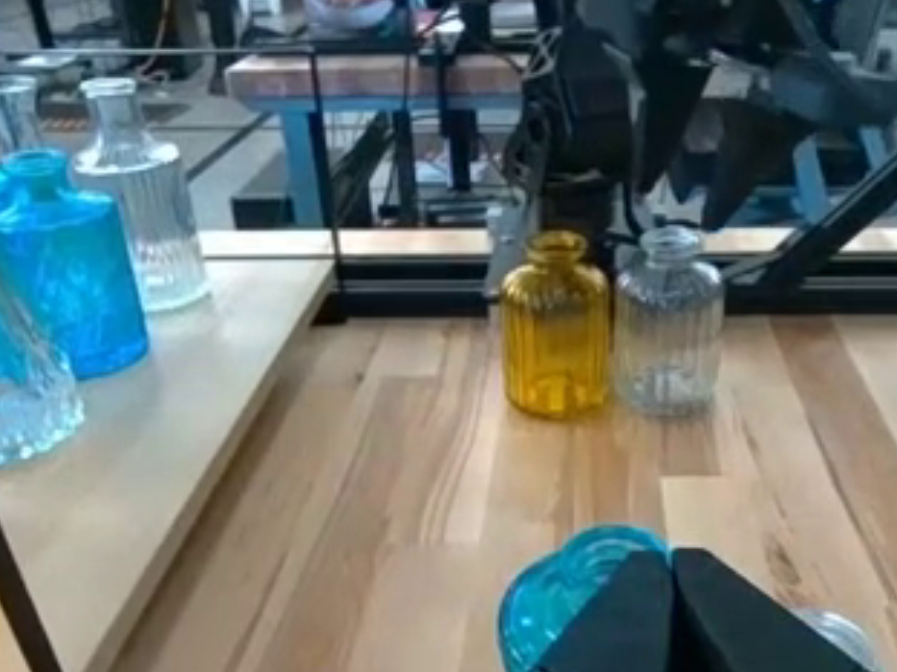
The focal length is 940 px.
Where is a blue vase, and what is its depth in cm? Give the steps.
Position in the image: (56, 235)
Endpoints: (29, 151), (102, 373)
Apparent size = sqrt((102 - 29)^2 + (373 - 151)^2) = 234 px
Actual size ≈ 11.7 cm
Depth = focal length * actual size / apparent size = 940 * 11.7 / 234 = 47.0 cm
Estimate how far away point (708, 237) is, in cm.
76.6
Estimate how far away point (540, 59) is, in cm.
58.4
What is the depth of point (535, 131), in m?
0.59
